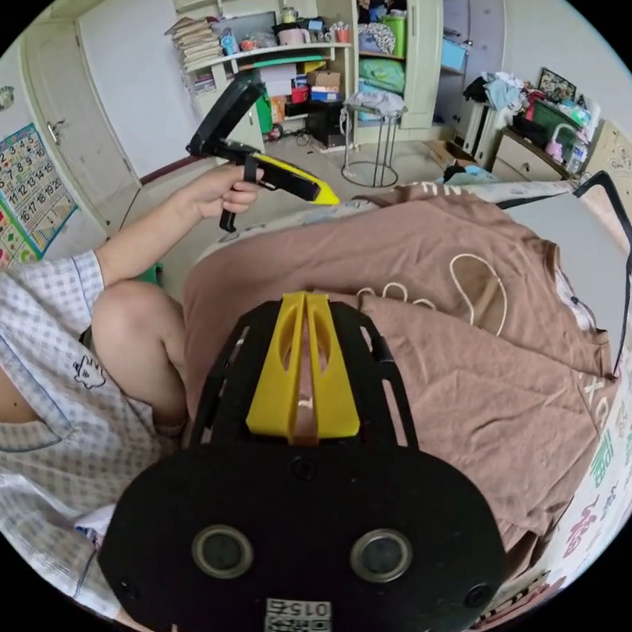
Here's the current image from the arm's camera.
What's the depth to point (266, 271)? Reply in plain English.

Point (266, 271) appears at a camera distance of 320 mm.

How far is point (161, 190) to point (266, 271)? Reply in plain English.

The direct distance between point (161, 190) and point (266, 271) works out to 2295 mm.

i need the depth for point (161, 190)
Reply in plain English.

Along the camera's viewing axis, point (161, 190) is 1633 mm out.

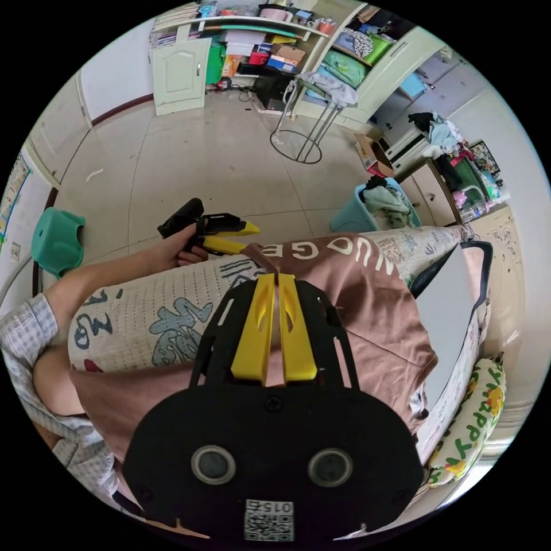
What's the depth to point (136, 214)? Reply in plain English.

Point (136, 214) appears at a camera distance of 634 mm.

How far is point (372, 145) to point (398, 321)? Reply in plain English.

The direct distance between point (372, 145) and point (398, 321) works out to 1935 mm.

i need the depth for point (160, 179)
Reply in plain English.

Along the camera's viewing axis, point (160, 179) is 700 mm out.

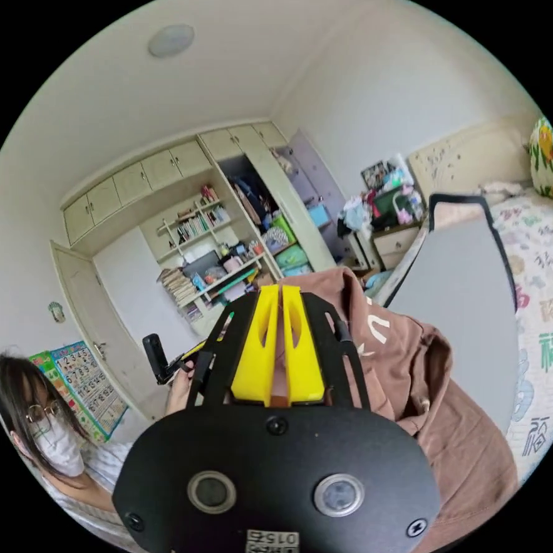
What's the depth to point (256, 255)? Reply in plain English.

Point (256, 255) appears at a camera distance of 2416 mm.

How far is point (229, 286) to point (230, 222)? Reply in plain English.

The direct distance between point (229, 286) and point (230, 222) works out to 1114 mm.

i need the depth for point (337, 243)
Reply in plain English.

Along the camera's viewing axis, point (337, 243) is 3024 mm out.

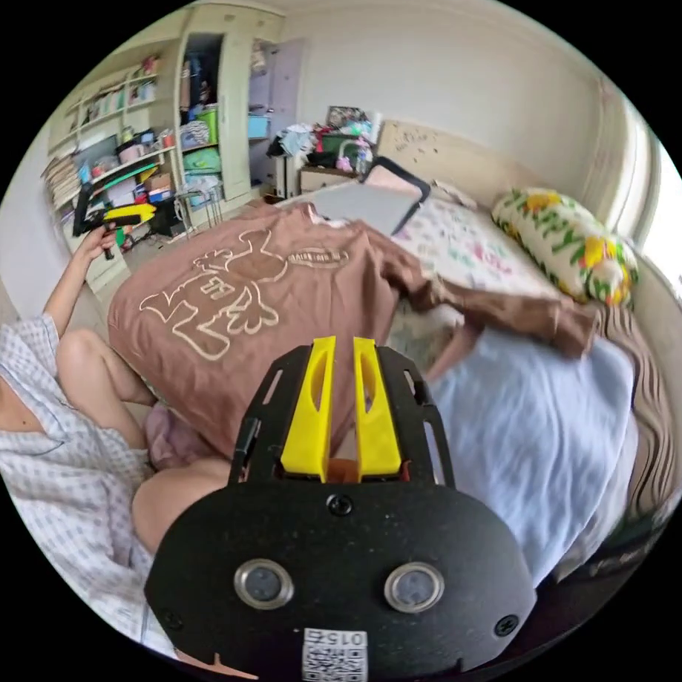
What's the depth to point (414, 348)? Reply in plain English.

Point (414, 348) appears at a camera distance of 375 mm.

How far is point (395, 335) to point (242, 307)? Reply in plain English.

The direct distance between point (395, 335) and point (242, 307) works out to 299 mm.

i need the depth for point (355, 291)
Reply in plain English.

Along the camera's viewing axis, point (355, 291) is 435 mm out.

